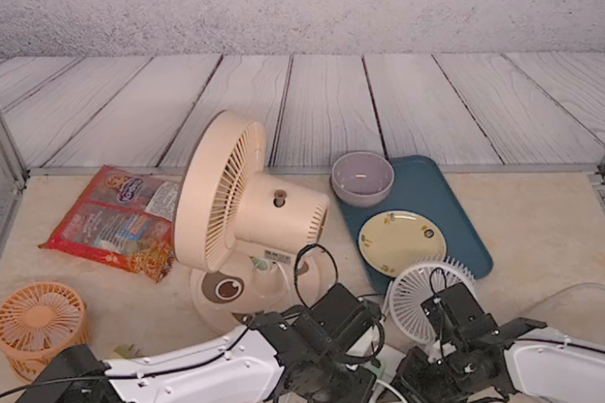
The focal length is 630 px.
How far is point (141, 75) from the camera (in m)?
1.12
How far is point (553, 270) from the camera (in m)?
1.08
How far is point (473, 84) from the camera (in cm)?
112.8
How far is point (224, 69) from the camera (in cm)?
109.8
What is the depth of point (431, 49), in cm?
107.3
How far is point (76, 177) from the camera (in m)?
1.23
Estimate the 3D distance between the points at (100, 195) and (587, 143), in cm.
94.6
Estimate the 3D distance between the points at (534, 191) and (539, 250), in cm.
14.8
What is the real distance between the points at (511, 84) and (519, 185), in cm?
20.3
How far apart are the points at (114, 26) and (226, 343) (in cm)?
66.6
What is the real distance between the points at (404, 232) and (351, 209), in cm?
10.4
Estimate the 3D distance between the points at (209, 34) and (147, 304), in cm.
46.5
